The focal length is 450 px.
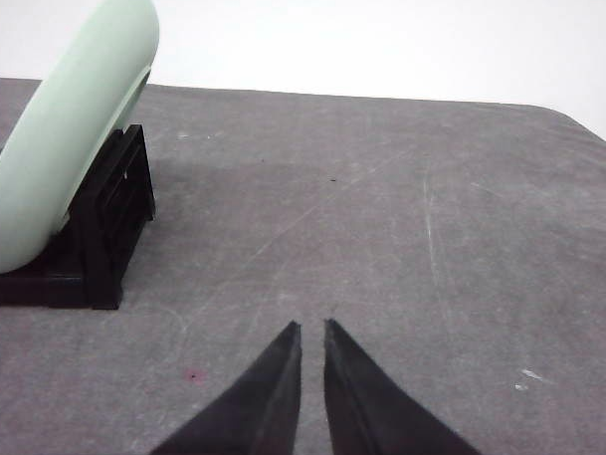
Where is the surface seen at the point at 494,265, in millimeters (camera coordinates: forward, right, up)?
(345, 147, -29)

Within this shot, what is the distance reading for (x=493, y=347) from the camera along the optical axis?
0.27 meters

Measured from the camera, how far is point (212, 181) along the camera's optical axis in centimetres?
43.8

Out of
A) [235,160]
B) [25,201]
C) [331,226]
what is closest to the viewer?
[25,201]

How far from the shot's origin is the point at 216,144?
1.680 feet

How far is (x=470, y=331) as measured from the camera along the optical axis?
0.29 meters

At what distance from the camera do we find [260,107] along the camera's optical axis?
62.6 cm

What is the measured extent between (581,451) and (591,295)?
0.14 meters

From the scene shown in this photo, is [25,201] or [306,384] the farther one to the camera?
[306,384]

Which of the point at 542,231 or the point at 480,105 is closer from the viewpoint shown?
the point at 542,231

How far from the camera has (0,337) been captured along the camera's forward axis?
26.5cm

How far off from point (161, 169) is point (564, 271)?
370 millimetres

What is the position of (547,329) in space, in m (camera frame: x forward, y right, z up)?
(0.291, 0.159, -0.066)

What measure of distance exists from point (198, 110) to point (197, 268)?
0.34 meters

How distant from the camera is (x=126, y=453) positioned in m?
0.21

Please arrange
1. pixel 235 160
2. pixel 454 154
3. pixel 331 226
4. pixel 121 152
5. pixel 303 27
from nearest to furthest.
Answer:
pixel 121 152 < pixel 331 226 < pixel 235 160 < pixel 454 154 < pixel 303 27

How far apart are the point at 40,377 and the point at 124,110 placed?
15.3 centimetres

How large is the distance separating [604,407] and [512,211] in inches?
8.28

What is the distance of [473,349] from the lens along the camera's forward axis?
27.3 cm

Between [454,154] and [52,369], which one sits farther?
[454,154]

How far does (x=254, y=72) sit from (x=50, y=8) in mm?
287

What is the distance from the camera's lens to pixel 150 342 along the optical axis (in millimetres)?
267

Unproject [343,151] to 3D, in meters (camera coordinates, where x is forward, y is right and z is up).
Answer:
(0.515, 0.047, 0.087)
